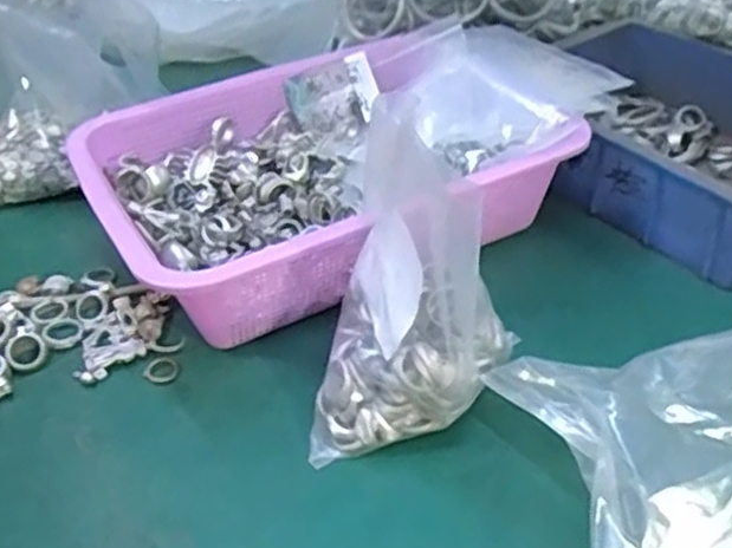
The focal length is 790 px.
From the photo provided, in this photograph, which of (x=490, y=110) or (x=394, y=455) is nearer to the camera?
(x=394, y=455)

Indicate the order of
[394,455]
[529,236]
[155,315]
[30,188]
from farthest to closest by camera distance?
[30,188] → [529,236] → [155,315] → [394,455]

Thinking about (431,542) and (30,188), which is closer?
(431,542)

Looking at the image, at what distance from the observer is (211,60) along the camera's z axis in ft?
2.664

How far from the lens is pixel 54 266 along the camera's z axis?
540mm

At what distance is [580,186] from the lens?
22.10 inches

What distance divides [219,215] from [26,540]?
0.236m

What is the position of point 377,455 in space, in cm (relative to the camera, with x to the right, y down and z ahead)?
(0.6, 9.4, 40.8)

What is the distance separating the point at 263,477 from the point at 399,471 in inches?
2.74

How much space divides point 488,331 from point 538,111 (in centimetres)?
19.1

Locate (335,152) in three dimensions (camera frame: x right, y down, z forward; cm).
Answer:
(-2.2, -8.8, 56.7)

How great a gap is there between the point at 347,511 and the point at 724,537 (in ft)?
0.555

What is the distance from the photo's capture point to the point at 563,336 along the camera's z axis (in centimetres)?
48.7

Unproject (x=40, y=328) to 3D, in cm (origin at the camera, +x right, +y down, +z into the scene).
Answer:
(-19.9, 3.4, 48.3)

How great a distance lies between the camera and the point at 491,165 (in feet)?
1.568

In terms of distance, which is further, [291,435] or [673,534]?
[291,435]

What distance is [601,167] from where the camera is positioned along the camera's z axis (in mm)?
541

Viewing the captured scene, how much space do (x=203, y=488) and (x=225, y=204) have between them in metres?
0.212

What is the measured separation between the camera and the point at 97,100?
609 mm

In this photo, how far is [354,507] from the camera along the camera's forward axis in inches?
15.35

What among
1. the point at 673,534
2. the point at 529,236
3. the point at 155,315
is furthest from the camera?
the point at 529,236

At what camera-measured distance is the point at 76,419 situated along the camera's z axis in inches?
17.11

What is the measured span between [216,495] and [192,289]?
10.4cm
